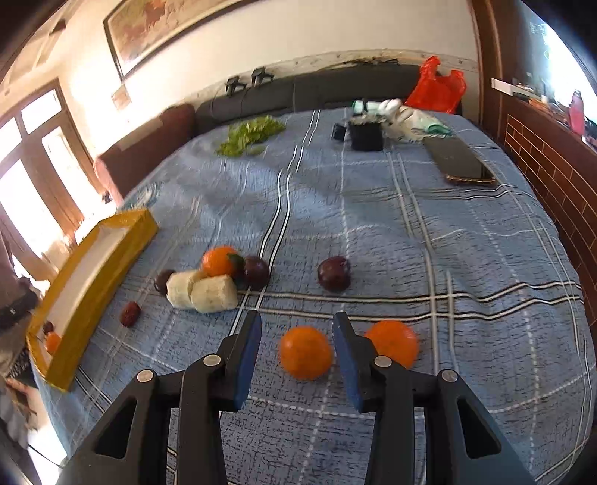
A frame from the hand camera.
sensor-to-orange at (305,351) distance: 11.3 centimeters
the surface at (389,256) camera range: 17.8 centimeters
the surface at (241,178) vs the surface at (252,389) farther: the surface at (241,178)
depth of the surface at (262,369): 15.0 centimeters
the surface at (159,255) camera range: 27.8 centimeters
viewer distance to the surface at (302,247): 22.2 centimeters
